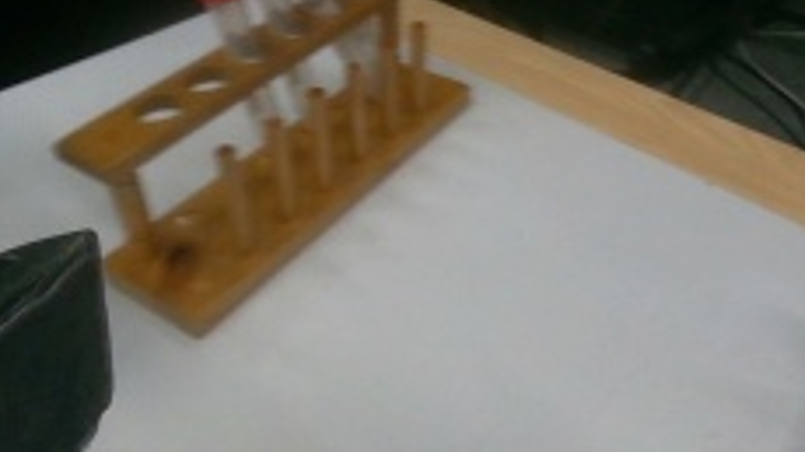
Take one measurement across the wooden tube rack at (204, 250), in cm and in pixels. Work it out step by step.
Actual size ≈ 9.9 cm
Opposite edges: (228, 53), (327, 227)
Size in pixels = √((327 − 228)² + (227 − 53)²) = 200 px
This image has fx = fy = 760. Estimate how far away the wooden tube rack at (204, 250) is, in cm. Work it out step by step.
Depth = focal length × actual size / size in pixels = 760 × 9.9 / 200 = 37.6 cm
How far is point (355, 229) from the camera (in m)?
0.40
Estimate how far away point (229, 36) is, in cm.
36.3
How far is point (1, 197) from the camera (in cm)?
43.2
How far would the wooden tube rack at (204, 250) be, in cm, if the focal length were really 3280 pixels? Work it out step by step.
Depth = focal length × actual size / size in pixels = 3280 × 9.9 / 200 = 162.4 cm
